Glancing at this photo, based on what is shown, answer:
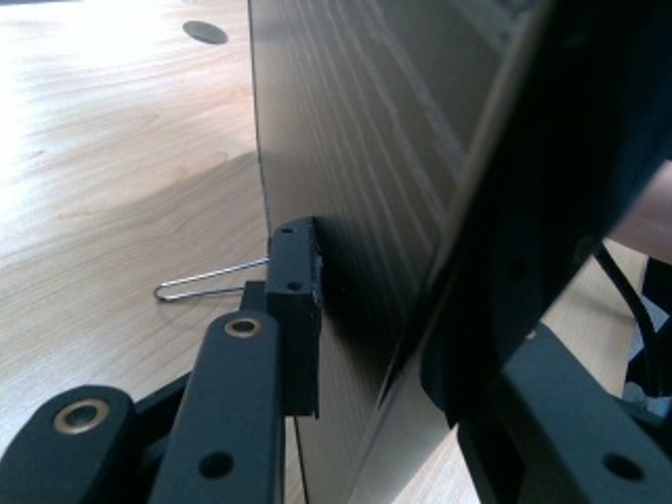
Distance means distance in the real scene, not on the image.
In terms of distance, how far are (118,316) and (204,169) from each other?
14.4cm

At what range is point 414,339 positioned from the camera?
0.060 metres

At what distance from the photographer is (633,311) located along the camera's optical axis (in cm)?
43.0

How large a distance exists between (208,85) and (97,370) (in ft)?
0.977

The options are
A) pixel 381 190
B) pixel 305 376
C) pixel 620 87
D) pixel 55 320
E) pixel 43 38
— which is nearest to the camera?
pixel 620 87

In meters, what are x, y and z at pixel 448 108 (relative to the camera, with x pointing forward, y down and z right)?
(0.046, -0.014, 0.011)

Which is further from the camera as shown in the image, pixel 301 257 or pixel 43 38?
pixel 43 38

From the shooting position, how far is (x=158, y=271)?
268 millimetres

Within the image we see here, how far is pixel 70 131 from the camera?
315 mm

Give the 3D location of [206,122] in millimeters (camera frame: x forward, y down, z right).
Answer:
(382, -110, -111)

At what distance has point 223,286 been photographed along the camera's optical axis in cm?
27.9

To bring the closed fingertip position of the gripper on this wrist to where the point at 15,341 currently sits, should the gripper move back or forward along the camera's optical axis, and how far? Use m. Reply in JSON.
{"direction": "forward", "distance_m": 0.098}

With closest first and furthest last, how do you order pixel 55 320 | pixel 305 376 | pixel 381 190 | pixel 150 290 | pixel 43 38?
pixel 381 190
pixel 305 376
pixel 55 320
pixel 150 290
pixel 43 38

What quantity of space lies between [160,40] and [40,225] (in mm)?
270

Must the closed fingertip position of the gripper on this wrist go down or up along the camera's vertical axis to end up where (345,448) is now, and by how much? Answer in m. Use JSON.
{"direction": "down", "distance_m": 0.041}

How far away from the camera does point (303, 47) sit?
130 millimetres

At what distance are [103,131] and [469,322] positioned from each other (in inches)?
13.66

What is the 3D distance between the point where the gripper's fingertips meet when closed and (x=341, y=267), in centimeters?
1.9

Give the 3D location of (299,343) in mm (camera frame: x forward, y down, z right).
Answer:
(84, 17, -7)

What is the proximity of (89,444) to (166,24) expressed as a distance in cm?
51.5

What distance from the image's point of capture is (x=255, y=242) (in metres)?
0.314

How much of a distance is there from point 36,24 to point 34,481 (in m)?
0.469

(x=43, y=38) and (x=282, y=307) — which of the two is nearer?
(x=282, y=307)

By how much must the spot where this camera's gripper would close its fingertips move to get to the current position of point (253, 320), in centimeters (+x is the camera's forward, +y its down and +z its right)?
(-3.6, 0.9, -1.6)

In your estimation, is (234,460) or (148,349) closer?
(234,460)

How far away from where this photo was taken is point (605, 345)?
39.2 centimetres

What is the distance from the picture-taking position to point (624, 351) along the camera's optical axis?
399mm
